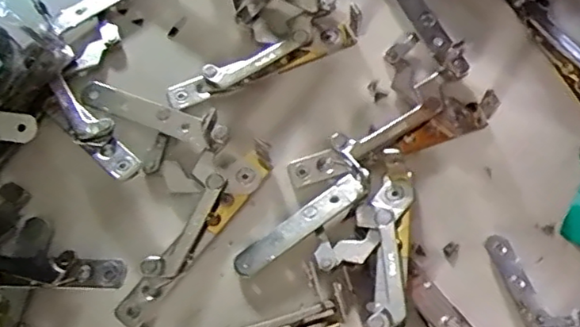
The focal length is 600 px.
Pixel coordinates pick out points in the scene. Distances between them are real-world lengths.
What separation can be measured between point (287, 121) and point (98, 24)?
15.9 centimetres

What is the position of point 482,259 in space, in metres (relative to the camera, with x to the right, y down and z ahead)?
(0.129, 0.064, 0.404)

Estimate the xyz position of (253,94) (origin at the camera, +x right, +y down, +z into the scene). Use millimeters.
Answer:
(-26, -50, 435)

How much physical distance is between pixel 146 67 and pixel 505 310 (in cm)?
30.1

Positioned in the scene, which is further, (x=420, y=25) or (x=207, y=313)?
(x=420, y=25)

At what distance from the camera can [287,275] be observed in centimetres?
40.6

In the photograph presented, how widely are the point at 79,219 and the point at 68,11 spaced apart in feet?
0.51

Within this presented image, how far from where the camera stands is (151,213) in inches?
16.23

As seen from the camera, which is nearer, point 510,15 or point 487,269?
point 487,269

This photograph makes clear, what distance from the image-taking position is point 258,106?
436mm

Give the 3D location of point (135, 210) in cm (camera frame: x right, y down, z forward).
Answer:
(-10.5, 3.2, 41.0)

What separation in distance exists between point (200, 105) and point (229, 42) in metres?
0.06

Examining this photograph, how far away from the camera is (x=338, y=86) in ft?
1.46

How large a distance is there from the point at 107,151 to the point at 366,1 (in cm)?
22.0

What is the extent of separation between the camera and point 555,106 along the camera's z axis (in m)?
0.43

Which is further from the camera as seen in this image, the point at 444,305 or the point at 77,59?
the point at 77,59

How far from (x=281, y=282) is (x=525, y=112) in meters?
0.21

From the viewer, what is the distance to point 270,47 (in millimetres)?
430

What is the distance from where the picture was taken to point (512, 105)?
428mm

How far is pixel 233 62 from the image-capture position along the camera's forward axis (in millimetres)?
435

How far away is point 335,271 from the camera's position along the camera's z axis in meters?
0.39
